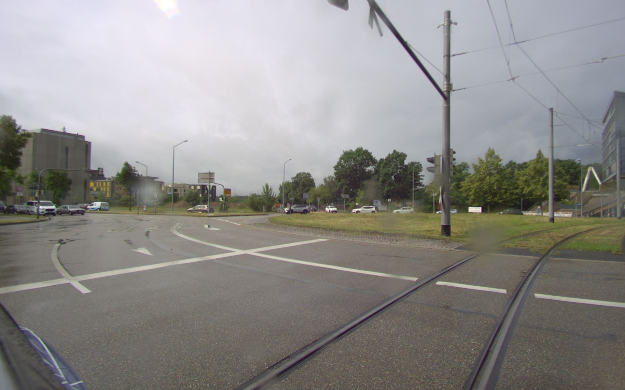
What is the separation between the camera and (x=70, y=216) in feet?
147

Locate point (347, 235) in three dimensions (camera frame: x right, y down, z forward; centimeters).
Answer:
(179, 179, 1452)

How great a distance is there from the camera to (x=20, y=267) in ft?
24.9

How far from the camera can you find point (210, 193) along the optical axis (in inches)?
1455

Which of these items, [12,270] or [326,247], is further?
[326,247]

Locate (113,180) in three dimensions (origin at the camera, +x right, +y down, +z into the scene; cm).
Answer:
(-4131, -278, 6909)

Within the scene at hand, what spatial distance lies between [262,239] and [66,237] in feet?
30.5

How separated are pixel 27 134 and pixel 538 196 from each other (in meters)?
71.8

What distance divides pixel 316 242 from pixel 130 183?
227ft

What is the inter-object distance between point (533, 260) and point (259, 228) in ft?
45.4

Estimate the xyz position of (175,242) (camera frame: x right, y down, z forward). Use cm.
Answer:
(-519, 188, 1276)

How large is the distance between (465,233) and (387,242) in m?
4.39

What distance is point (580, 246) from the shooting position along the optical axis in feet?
35.4

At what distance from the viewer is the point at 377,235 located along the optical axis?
1347cm

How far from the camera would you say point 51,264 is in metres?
8.07

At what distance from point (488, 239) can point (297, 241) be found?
7451 millimetres

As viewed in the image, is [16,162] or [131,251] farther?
[16,162]

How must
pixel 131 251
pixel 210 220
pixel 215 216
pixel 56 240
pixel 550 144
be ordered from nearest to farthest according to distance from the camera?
pixel 131 251
pixel 56 240
pixel 550 144
pixel 210 220
pixel 215 216

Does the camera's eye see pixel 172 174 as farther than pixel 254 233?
Yes

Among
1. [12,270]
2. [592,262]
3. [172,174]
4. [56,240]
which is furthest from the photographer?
[172,174]

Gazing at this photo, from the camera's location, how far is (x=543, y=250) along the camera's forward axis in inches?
386

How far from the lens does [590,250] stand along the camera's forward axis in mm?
9735

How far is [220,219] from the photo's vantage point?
123 feet
